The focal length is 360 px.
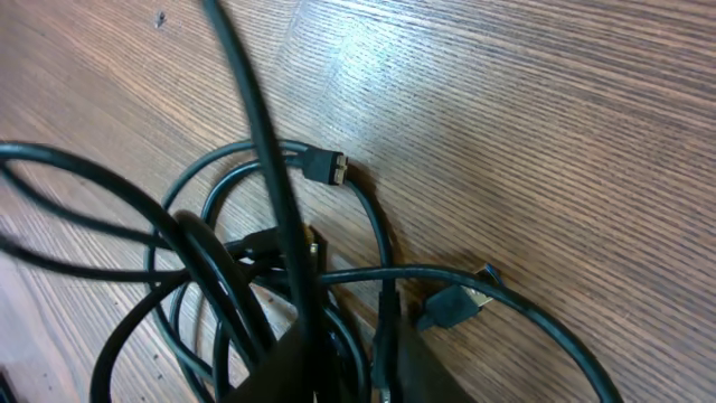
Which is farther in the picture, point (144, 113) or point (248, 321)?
point (144, 113)

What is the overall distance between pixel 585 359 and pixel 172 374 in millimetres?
241

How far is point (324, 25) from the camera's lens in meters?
0.179

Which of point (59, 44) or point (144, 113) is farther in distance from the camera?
point (59, 44)

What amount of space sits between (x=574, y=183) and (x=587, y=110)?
0.084 feet

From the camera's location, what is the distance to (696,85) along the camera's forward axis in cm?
11.2

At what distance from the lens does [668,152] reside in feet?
0.378

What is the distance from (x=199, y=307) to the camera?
0.226 m

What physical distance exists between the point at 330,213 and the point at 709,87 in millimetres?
144

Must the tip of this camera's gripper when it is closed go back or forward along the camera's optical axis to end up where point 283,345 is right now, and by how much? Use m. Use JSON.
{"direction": "back", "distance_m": 0.021}

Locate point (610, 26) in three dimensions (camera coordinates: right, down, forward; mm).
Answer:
(87, -59, 122)

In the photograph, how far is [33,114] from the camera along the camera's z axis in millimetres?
342

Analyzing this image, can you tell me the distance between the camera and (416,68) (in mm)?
156

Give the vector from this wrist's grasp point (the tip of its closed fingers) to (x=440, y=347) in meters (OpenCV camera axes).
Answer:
(0.036, 0.027, 0.057)

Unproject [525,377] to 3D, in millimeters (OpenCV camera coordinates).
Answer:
(65, 67, 136)

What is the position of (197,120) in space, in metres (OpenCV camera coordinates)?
(-0.098, -0.050, 0.226)

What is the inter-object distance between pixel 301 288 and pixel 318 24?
0.478ft

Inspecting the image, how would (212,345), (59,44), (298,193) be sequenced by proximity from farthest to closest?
(59,44), (212,345), (298,193)

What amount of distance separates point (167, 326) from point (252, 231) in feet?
0.296

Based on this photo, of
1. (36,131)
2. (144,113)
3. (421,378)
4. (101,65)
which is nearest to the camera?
(421,378)

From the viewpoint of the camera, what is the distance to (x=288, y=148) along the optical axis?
0.185 m

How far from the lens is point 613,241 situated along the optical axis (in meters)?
0.122

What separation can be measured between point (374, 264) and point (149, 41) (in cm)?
22.3

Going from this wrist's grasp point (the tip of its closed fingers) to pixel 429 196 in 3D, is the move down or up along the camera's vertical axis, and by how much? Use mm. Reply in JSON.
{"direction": "up", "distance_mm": 37}

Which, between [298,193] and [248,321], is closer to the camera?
[248,321]

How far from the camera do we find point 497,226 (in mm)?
141

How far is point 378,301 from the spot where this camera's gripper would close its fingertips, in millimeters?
72
